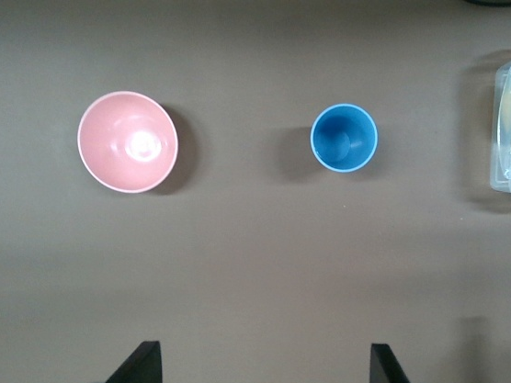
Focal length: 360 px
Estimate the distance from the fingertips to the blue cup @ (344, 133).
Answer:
42.6 centimetres.
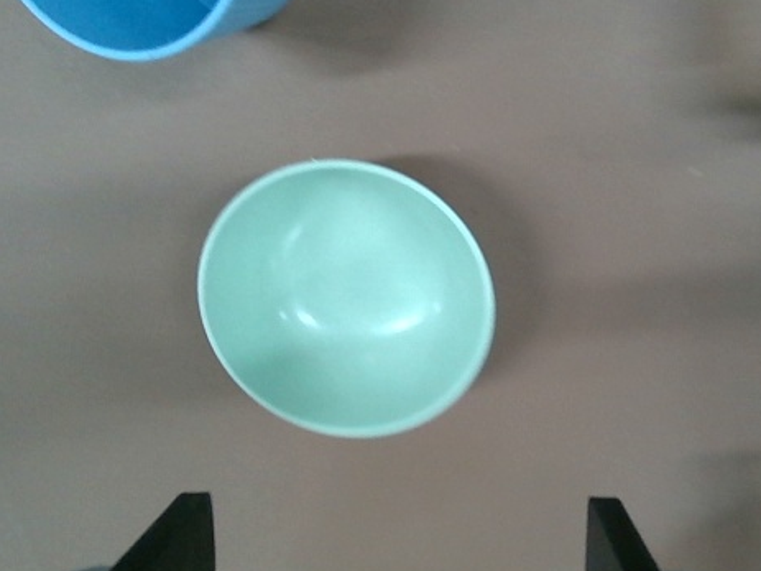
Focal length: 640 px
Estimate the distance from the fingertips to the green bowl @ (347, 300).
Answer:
19.2 centimetres.
